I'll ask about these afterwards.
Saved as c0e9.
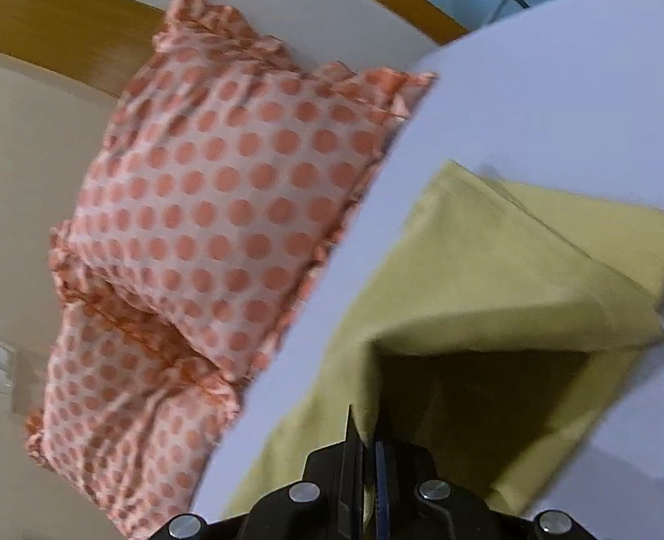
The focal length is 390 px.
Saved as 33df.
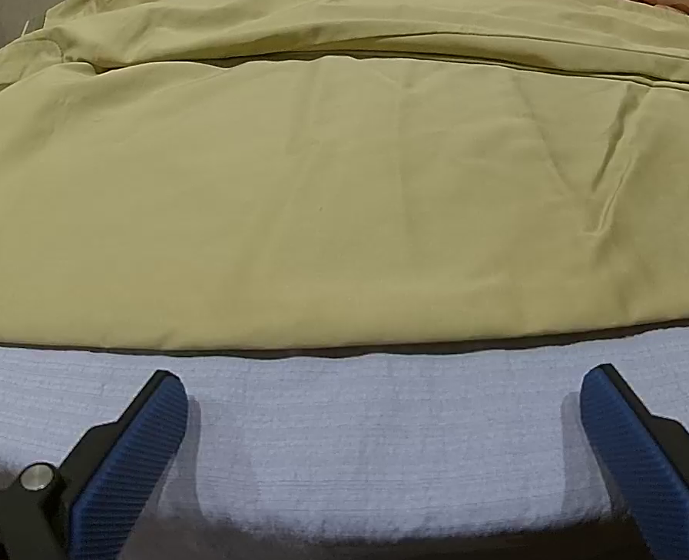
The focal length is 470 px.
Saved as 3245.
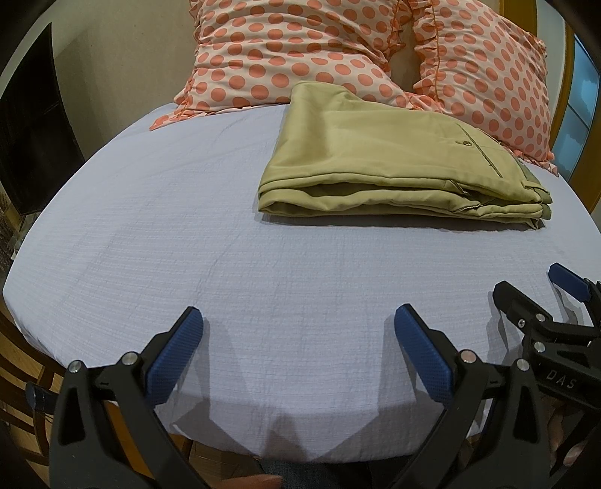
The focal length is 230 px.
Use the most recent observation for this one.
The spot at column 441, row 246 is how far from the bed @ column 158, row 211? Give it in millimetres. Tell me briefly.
Estimated: 229 mm.
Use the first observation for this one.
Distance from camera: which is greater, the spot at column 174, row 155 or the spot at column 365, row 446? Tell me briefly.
The spot at column 174, row 155, I'd say.
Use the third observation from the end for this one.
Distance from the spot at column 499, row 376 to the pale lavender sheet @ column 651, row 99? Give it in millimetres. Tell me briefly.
roughly 145 mm
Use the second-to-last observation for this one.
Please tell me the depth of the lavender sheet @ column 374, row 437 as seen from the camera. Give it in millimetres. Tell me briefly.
Close to 111 mm.
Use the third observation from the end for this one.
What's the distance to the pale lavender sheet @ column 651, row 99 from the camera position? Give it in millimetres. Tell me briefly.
About 116 mm from the camera.
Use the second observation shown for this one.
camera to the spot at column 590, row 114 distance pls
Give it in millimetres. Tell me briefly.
The spot at column 590, row 114 sits about 198 mm away.
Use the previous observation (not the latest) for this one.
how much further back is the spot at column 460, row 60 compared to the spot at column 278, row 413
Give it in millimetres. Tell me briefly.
About 124 mm.
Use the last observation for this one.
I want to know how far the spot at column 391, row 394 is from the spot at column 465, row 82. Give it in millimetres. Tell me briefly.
It comes to 503 mm.
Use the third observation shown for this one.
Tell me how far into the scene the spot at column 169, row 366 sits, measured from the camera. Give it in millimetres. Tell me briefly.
69 mm, roughly.
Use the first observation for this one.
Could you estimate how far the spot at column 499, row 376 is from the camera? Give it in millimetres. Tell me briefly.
Approximately 129 mm.
